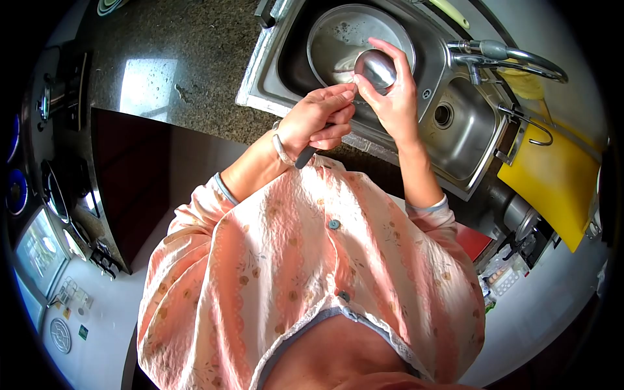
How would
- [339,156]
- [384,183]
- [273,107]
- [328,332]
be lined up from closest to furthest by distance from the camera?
1. [328,332]
2. [273,107]
3. [339,156]
4. [384,183]

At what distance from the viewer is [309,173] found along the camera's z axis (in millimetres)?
280

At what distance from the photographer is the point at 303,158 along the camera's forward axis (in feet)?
0.855

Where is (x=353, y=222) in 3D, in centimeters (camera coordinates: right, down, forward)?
(4.9, 3.1, 22.9)

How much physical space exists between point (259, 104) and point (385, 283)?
1.381ft

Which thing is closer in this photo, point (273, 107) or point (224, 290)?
point (224, 290)

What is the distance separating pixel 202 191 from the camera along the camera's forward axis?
0.855 ft

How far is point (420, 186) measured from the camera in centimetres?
28.4

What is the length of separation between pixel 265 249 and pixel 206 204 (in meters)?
0.132

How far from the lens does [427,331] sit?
0.137m

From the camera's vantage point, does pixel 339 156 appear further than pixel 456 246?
Yes

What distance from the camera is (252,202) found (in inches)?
9.54

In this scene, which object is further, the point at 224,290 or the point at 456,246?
the point at 456,246

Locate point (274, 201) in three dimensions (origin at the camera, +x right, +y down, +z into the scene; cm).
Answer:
(-4.7, 0.7, 24.3)

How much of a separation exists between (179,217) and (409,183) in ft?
1.220

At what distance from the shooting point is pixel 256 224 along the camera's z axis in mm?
214

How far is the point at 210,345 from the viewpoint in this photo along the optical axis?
108 millimetres

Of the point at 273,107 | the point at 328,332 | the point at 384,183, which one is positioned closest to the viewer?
the point at 328,332

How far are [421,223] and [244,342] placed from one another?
32.9 cm

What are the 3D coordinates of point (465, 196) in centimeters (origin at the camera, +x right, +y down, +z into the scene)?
(58.2, -0.1, 59.2)

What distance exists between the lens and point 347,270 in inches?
7.05

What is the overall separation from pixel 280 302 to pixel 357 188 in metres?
0.207

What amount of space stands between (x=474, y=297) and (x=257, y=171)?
1.034 ft
